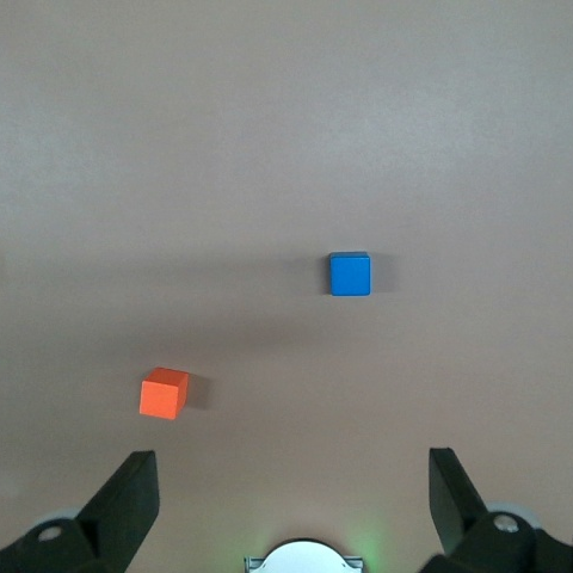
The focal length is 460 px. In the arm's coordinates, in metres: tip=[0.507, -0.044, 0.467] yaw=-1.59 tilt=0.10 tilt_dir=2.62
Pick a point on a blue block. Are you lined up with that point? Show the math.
Blue block: pixel (349, 267)
Going straight down, the gripper lands at: (329, 261)
Error right in the picture ≈ 0.026 m
Error up in the picture ≈ -0.002 m
Picture right, in the arm's axes = (cos(yaw), sin(yaw)) = (cos(-1.59), sin(-1.59)) = (-0.019, -1.000)
Picture up, in the arm's axes = (-sin(yaw), cos(yaw)) = (1.000, -0.019)
Move = error right × picture right + error up × picture up = 0.026 × (-0.019, -1.000) + (-0.002) × (1.000, -0.019) = (-0.002, -0.026) m
Goal = tip + move = (0.507, -0.044) + (-0.002, -0.026) = (0.505, -0.070) m
Length of the move = √((-0.002)² + (-0.026)²) = 0.026 m
Lined up (within 0.02 m)? 0.026 ≥ 0.02, so no
